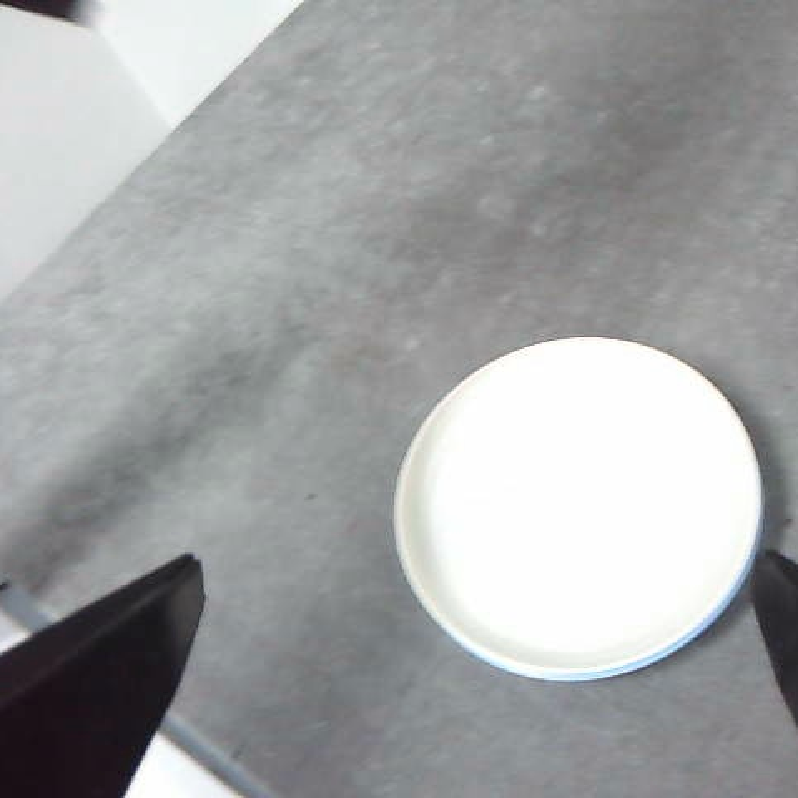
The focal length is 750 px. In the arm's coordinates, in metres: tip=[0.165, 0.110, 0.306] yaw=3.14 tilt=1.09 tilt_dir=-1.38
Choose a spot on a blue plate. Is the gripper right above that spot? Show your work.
Blue plate: pixel (572, 672)
Going straight down, the gripper lands: below the picture
Error right in the picture ≈ -0.044 m
Error up in the picture ≈ 0.075 m
Picture right, in the arm's axes = (cos(yaw), sin(yaw)) = (cos(3.14), sin(3.14)) = (-1.000, 0.002)
Picture up, in the arm's axes = (-sin(yaw), cos(yaw)) = (-0.002, -1.000)
Move = error right × picture right + error up × picture up = -0.044 × (-1.000, 0.002) + 0.075 × (-0.002, -1.000) = (0.044, -0.075) m
Goal = tip + move = (0.165, 0.110) + (0.044, -0.075) = (0.209, 0.035) m
Length of the move = √(0.044² + (-0.075)²) = 0.087 m
Lined up (within 0.02 m)? 0.087 ≥ 0.02, so no
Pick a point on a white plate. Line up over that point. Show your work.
White plate: pixel (579, 501)
Going straight down, the gripper lands: below the picture
Error right in the picture ≈ -0.034 m
Error up in the picture ≈ 0.176 m
Picture right, in the arm's axes = (cos(yaw), sin(yaw)) = (cos(3.14), sin(3.14)) = (-1.000, 0.002)
Picture up, in the arm's axes = (-sin(yaw), cos(yaw)) = (-0.002, -1.000)
Move = error right × picture right + error up × picture up = -0.034 × (-1.000, 0.002) + 0.176 × (-0.002, -1.000) = (0.034, -0.176) m
Goal = tip + move = (0.165, 0.110) + (0.034, -0.176) = (0.199, -0.066) m
Length of the move = √(0.034² + (-0.176)²) = 0.179 m
Lined up before moving (within 0.02 m)? 0.179 ≥ 0.02, so no
